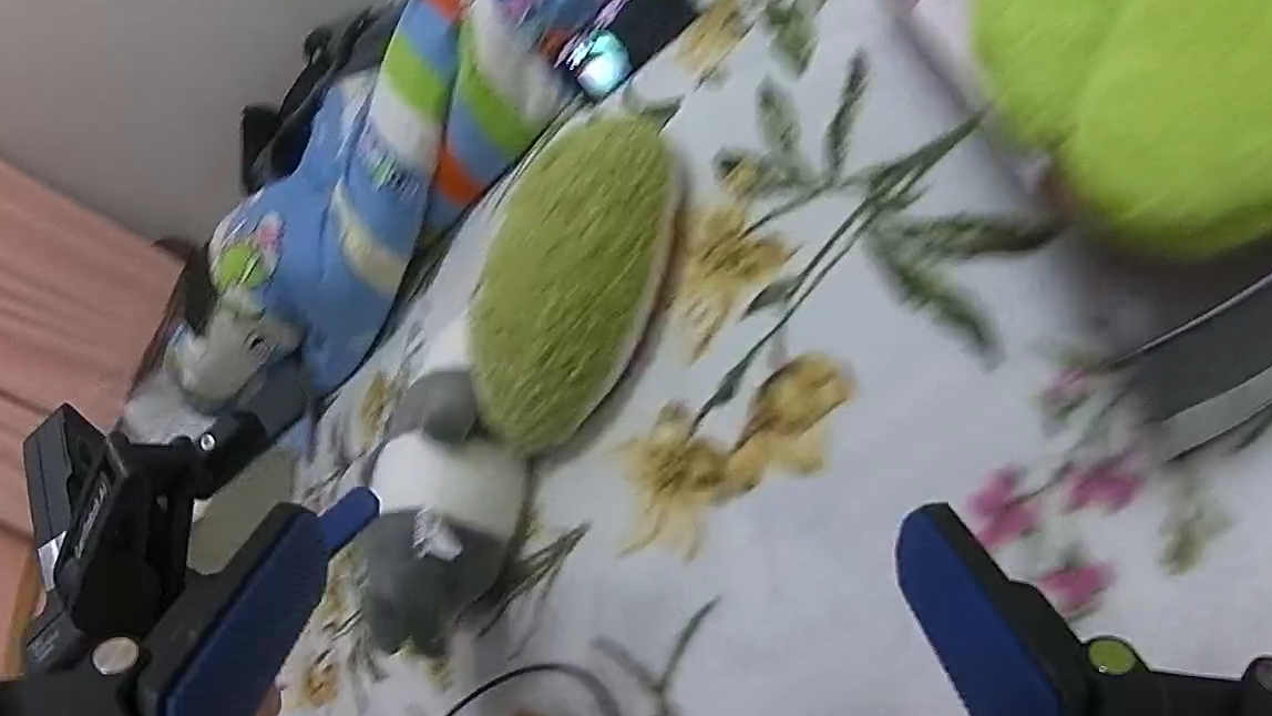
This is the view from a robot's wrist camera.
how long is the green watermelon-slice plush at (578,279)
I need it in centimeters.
24.2 centimeters.
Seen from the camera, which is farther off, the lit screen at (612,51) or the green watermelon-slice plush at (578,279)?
The lit screen.
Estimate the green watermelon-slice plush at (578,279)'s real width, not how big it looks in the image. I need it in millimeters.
112 millimeters.
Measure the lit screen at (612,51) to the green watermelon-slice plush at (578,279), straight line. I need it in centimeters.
34.3 centimeters.
